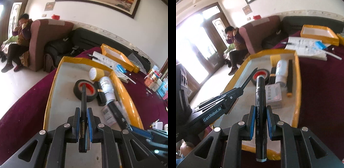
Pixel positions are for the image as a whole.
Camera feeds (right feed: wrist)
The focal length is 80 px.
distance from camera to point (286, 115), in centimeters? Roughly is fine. It's roughly 15 cm from the lens.
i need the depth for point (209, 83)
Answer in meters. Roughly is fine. Roughly 2.26 m from the viewpoint.
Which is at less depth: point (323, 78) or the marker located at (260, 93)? The marker located at (260, 93) is the nearer one.
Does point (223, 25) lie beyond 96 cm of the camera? yep
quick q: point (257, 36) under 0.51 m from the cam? nope
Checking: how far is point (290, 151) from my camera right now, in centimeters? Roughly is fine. That's 4 cm.
